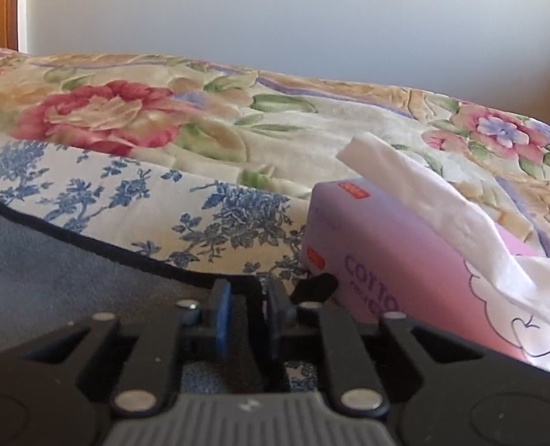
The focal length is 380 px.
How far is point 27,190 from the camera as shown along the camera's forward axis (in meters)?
0.261

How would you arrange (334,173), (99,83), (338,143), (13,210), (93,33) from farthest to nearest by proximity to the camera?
(93,33), (99,83), (338,143), (334,173), (13,210)

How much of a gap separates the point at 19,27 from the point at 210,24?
3.375 ft

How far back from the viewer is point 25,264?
185 millimetres

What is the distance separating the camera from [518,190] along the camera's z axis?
1.446 ft

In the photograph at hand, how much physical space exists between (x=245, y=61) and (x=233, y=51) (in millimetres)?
64

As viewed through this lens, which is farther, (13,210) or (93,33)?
(93,33)

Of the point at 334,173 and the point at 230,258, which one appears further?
the point at 334,173

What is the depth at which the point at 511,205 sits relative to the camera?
0.394 meters

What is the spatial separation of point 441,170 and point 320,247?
0.986 ft

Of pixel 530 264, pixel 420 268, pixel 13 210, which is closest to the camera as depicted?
pixel 530 264

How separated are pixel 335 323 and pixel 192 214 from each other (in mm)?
198

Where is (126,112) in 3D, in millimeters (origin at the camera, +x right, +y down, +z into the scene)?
(-206, -154, 493)

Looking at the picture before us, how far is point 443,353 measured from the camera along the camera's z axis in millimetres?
75

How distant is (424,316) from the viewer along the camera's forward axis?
0.497ft

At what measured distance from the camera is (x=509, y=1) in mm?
1059

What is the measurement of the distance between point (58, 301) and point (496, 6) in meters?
1.555

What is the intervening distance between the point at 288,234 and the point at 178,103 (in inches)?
14.18

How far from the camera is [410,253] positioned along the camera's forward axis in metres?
0.161

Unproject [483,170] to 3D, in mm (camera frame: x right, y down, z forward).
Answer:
(295, -69, 480)

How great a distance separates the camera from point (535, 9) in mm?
1041

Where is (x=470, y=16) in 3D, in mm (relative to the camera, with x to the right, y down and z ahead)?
(737, -743, 1134)
